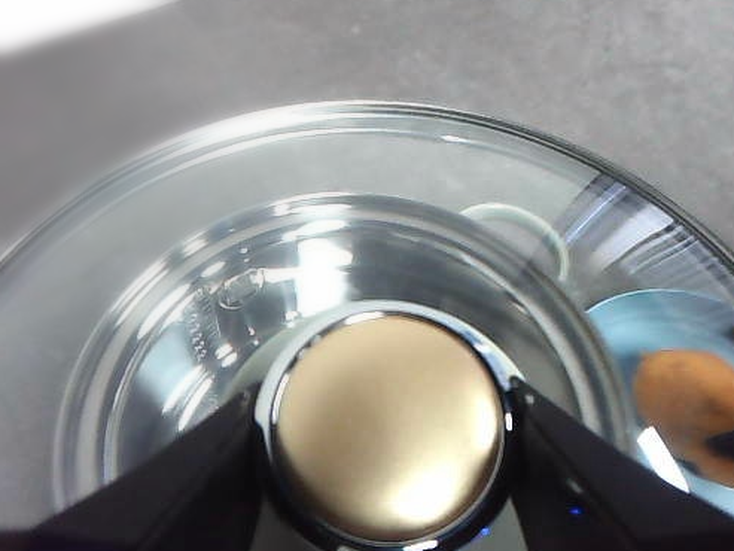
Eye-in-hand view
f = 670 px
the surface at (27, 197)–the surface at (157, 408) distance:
0.404 m.
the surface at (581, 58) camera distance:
0.661 m.
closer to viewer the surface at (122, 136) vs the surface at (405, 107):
The surface at (405, 107).
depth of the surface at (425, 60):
0.647 m.
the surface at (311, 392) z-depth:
0.112 m.
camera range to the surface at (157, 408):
0.185 m.
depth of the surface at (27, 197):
0.522 m.
